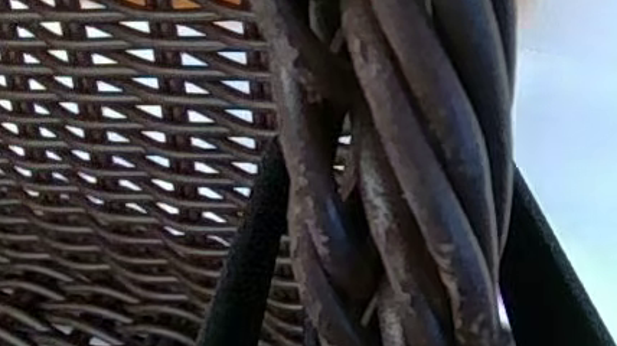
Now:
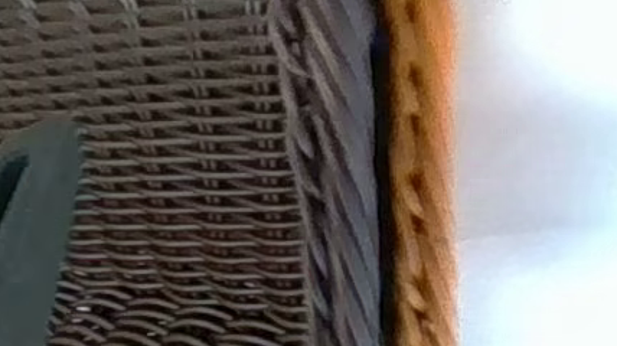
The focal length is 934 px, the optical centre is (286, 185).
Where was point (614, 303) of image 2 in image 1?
out of view
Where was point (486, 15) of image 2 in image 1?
out of view
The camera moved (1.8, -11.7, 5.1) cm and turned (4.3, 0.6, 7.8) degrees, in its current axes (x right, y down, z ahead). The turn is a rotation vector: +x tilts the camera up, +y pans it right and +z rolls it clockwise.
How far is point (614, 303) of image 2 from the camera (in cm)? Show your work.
Same point in image 1: out of view, so can't triangulate
Estimated depth ≈ 35.2 cm
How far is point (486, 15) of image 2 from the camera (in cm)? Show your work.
Same point in image 1: out of view, so can't triangulate
Estimated depth ≈ 34.2 cm
